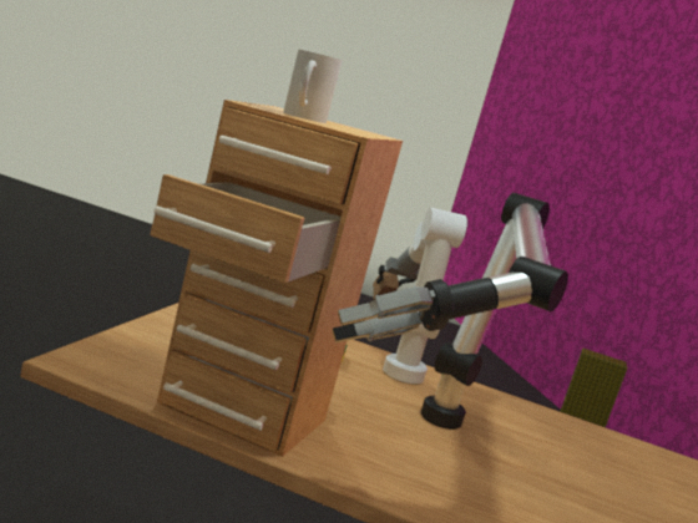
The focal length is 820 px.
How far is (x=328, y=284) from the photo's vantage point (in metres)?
1.188

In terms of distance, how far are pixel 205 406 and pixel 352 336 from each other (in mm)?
261

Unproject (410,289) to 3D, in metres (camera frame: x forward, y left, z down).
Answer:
(1.102, -0.082, 0.037)

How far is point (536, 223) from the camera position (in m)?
1.426

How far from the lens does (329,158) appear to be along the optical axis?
1153mm

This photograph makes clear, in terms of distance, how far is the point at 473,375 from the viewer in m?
1.540

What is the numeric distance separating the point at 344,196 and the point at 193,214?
0.735 ft

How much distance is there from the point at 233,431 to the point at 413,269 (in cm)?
86.8

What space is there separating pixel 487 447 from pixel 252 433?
1.593ft

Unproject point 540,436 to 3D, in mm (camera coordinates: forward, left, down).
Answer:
(1642, -373, 343)

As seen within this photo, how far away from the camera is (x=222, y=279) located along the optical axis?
118.9 centimetres

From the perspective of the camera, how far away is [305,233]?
1.068 m

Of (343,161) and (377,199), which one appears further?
(377,199)

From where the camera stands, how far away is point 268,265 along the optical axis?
3.444 feet

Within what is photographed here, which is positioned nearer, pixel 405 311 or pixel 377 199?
pixel 405 311

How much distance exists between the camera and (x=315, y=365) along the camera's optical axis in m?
1.260
